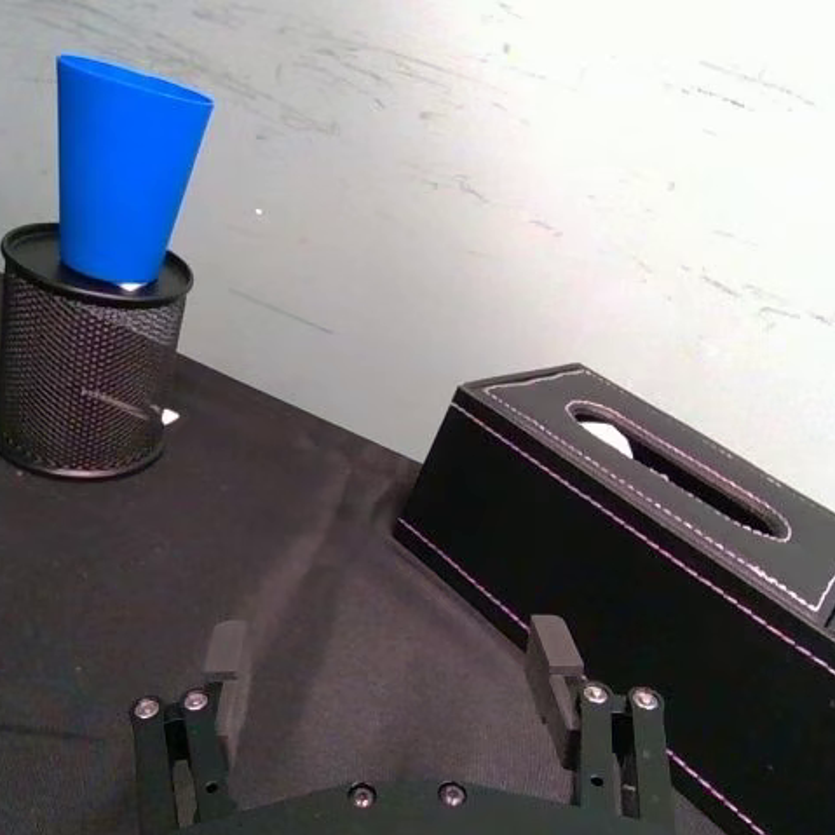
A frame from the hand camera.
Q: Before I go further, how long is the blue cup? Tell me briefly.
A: I'd say 9.3 cm.
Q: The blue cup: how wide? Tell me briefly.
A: I'd put it at 5.0 cm.
